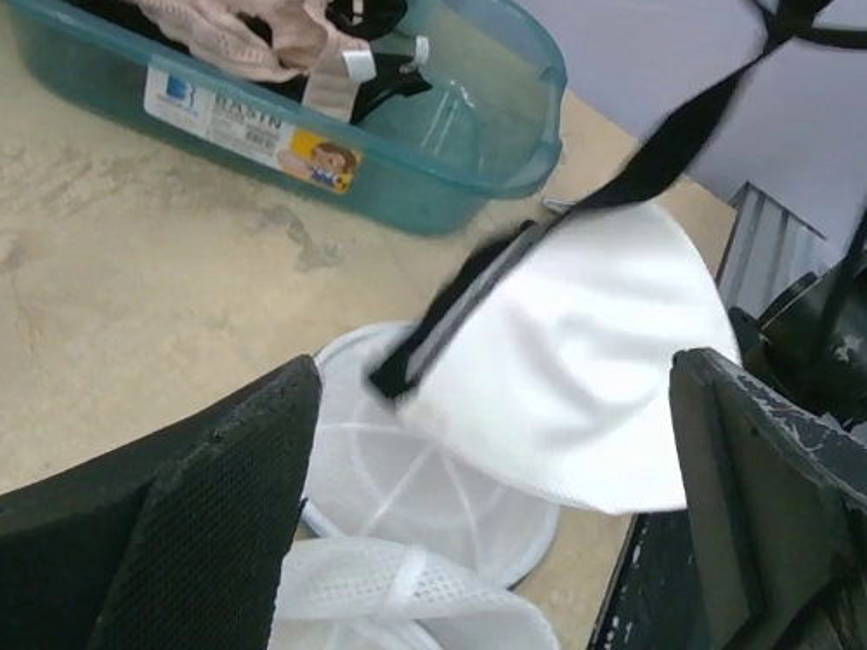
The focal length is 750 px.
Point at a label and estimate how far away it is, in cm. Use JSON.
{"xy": [214, 117], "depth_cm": 42.8}
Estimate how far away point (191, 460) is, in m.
0.094
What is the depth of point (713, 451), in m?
0.125
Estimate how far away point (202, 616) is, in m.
0.097
